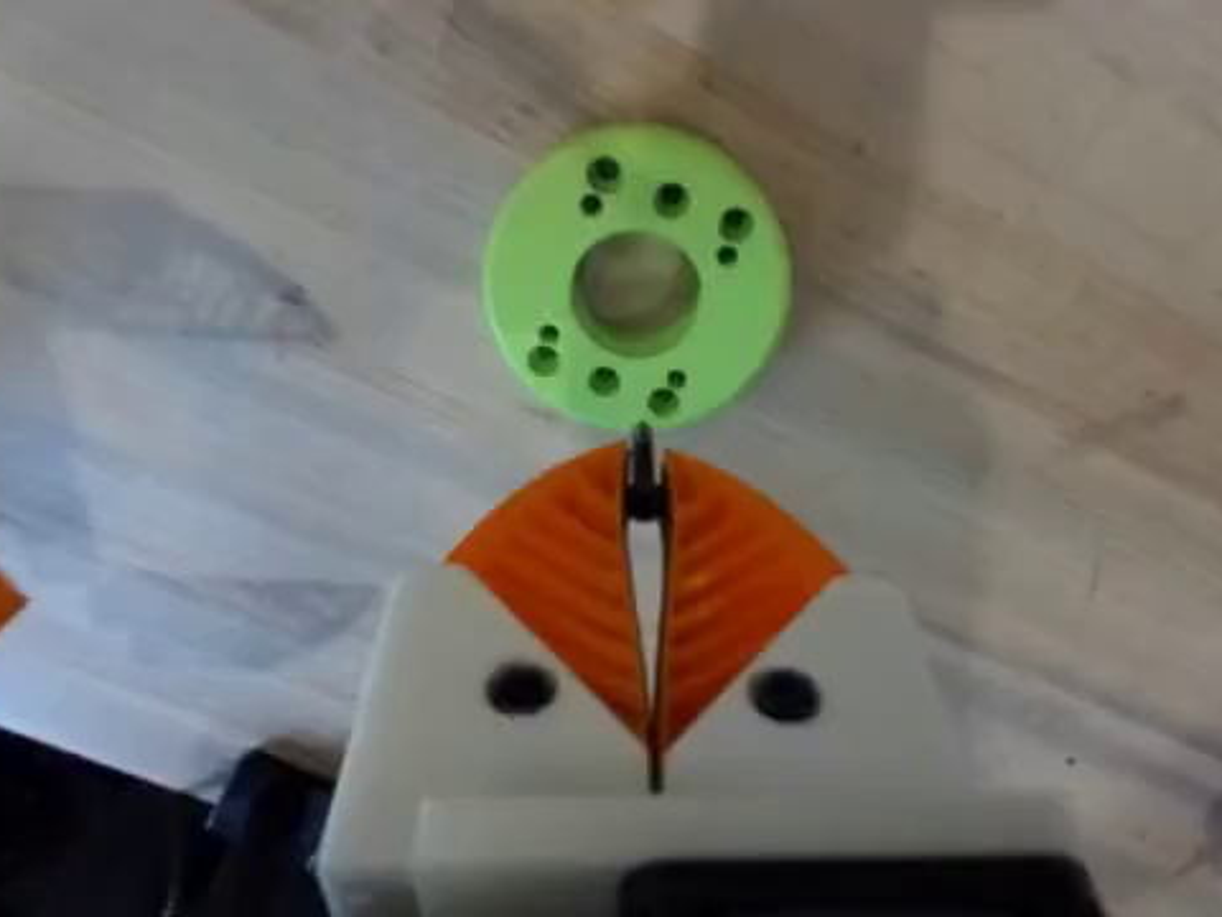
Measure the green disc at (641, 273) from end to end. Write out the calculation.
True size ~ 8.6 cm
Endpoints: (530, 385), (743, 173)
Size in pixels = sqrt((743 - 530)**2 + (385 - 173)**2) = 301 px
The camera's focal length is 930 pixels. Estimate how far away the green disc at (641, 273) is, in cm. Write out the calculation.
Depth = focal length * true size / size in pixels = 930 * 8.6 / 301 = 26.6 cm
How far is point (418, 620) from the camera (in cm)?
13.2
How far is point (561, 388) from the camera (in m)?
0.28
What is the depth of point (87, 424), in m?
0.32
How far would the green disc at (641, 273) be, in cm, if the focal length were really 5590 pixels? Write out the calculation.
Depth = focal length * true size / size in pixels = 5590 * 8.6 / 301 = 159.7 cm
